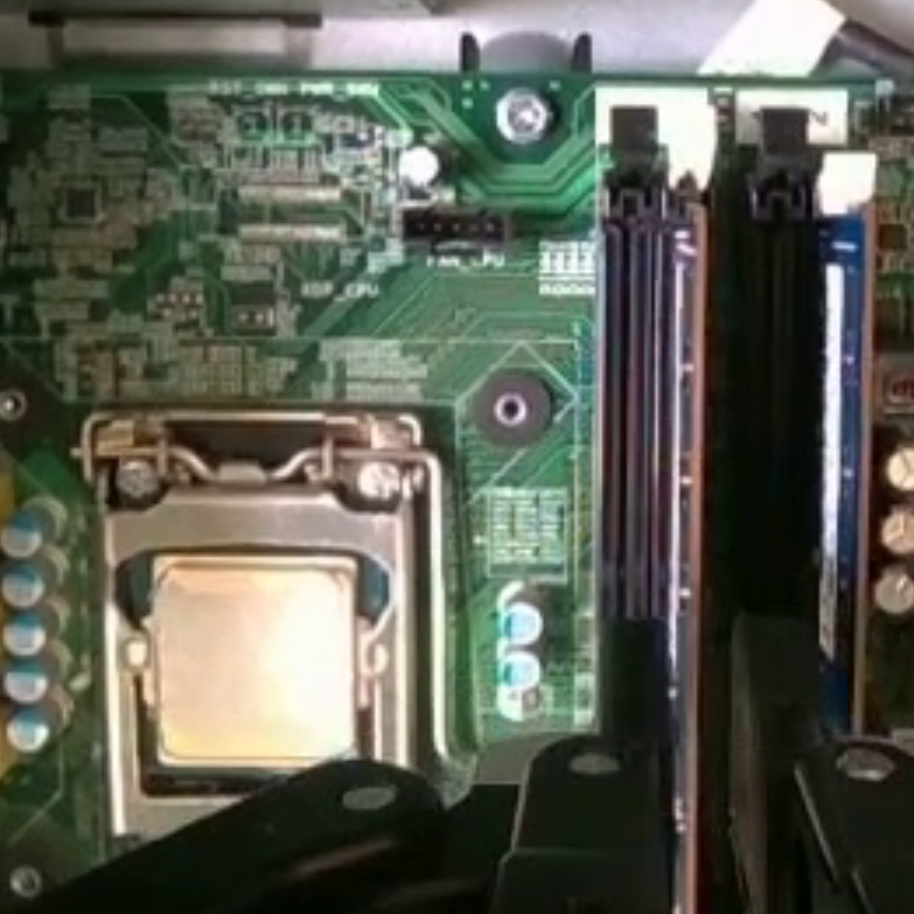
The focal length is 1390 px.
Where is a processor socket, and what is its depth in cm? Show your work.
Location: (271, 541)
Opposite edges: (106, 626), (416, 602)
Apparent span = sqrt((416 - 106)^2 + (626 - 602)^2) = 311 px
Physical span: about 4.6 cm
Depth = focal length * physical span / apparent span = 1390 * 4.6 / 311 = 20.6 cm
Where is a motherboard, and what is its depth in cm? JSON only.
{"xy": [1, 471], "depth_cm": 20.7}
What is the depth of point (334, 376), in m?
0.207
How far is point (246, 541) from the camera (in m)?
0.204
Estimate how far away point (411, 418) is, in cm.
20.5
